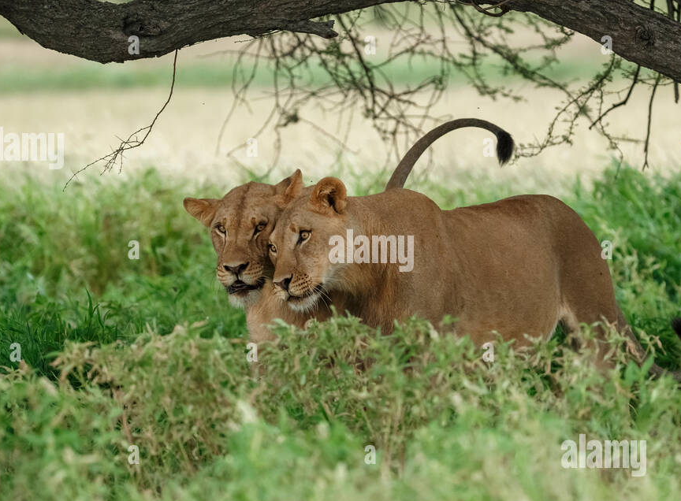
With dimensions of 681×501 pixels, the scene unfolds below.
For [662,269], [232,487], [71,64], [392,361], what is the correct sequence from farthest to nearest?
[71,64]
[662,269]
[392,361]
[232,487]

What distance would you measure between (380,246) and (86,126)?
2778 cm

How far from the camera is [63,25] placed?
37.8ft

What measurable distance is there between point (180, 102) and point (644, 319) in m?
33.6

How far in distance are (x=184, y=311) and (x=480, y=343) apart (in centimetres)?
472

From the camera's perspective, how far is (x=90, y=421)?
958 centimetres

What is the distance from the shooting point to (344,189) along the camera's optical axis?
10239 millimetres

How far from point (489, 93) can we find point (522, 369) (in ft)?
18.0

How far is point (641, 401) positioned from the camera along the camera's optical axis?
31.9 ft

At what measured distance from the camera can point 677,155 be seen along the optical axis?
74.8 feet

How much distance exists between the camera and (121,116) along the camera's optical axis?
44.1 m

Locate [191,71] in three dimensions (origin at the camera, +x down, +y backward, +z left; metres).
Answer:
(-4.59, -67.12, 3.81)

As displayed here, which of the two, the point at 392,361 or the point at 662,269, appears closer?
the point at 392,361

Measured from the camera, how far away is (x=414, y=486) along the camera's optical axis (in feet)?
26.2

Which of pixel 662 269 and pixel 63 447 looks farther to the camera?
pixel 662 269

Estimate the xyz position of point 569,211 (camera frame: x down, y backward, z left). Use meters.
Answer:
(-0.19, -12.92, -1.13)

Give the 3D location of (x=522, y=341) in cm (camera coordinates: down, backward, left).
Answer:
(42, -1193, -83)

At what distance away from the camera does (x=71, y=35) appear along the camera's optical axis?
1153 centimetres

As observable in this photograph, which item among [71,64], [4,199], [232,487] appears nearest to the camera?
[232,487]

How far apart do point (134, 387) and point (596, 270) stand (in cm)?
357

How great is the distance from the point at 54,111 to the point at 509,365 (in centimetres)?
3680

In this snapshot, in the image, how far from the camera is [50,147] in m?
15.7

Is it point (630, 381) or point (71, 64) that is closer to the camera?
point (630, 381)
